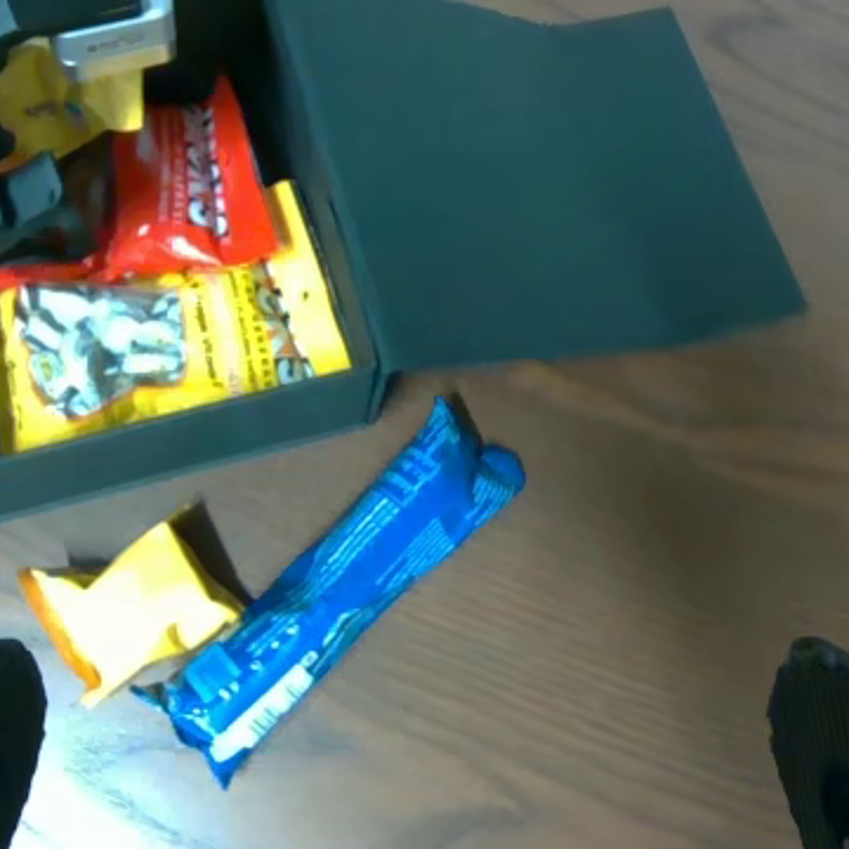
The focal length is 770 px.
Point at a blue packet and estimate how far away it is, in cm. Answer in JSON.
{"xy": [446, 484], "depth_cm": 31.6}
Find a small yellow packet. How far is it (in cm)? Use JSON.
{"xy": [128, 616], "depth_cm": 30.4}
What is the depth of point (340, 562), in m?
0.302
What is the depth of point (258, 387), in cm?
32.9
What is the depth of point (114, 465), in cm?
30.9
